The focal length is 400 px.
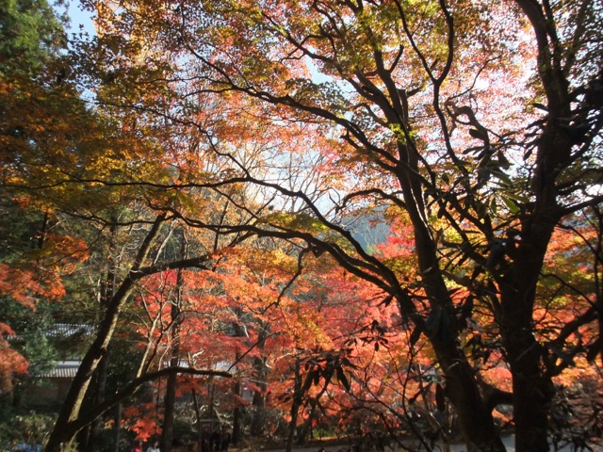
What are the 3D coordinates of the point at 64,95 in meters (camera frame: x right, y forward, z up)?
(-3.02, 5.05, 1.66)

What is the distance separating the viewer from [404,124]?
4.40 meters

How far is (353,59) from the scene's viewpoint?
15.4 feet

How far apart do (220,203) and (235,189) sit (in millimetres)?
5253

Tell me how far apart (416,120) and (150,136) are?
166 inches

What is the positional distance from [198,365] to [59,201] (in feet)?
19.2

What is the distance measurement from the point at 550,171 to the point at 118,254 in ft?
30.5

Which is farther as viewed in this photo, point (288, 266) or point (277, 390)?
point (277, 390)

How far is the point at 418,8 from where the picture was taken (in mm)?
4488

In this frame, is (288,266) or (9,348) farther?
(9,348)

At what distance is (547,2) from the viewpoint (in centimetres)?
384

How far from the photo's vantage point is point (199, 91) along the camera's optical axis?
15.9 ft

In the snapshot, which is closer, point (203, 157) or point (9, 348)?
point (203, 157)

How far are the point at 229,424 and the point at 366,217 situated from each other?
28.9ft

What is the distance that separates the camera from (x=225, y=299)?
9.54m

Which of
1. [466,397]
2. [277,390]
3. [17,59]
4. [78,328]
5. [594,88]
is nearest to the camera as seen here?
[594,88]

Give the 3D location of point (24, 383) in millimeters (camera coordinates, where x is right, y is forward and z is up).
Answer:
(-7747, 11078, -4406)

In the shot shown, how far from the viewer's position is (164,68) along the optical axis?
5230mm

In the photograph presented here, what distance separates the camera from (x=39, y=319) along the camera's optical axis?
11289mm

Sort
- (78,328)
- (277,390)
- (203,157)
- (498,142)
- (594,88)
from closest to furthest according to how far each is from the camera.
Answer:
1. (594,88)
2. (498,142)
3. (203,157)
4. (277,390)
5. (78,328)

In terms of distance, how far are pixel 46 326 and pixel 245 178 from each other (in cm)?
997

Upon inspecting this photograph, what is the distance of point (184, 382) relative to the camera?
10.1 m

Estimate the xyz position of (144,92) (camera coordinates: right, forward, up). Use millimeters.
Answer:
(-2063, 5219, 1753)
